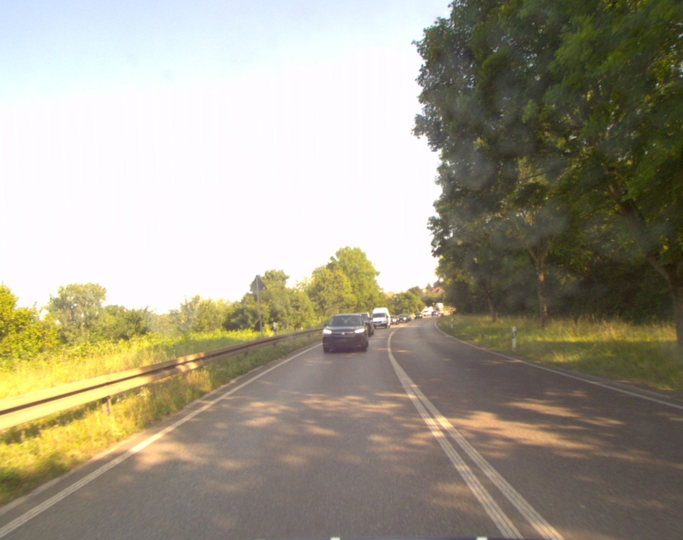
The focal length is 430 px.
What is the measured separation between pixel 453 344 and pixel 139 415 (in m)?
18.2

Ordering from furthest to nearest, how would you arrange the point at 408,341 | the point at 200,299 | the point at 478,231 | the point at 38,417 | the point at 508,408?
the point at 200,299, the point at 478,231, the point at 408,341, the point at 508,408, the point at 38,417

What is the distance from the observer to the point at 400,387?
950 cm

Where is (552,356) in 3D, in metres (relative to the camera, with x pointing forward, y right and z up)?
(14.72, 7.23, -2.98)

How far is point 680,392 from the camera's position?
8.20m

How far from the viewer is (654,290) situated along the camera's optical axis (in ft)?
97.8

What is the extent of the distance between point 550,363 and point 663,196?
538cm

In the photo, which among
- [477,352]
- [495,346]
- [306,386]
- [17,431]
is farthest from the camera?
[495,346]

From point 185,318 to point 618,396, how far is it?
159 ft

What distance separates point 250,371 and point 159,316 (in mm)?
29936

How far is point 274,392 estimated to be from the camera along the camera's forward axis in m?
9.48

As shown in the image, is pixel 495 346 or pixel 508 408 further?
pixel 495 346

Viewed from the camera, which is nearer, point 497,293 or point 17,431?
point 17,431

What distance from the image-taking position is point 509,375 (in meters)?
10.9

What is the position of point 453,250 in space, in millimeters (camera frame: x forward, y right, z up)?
(36776, 9339, 1515)

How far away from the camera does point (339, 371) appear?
12540mm

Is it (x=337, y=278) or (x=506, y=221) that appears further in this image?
(x=337, y=278)

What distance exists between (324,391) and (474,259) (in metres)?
31.2

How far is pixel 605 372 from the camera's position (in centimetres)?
1095

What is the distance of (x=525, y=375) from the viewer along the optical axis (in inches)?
421

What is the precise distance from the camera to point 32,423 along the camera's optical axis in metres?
4.69

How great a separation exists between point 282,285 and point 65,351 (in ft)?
120

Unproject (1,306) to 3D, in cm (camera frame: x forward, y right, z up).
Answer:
(1498, -1191, -129)
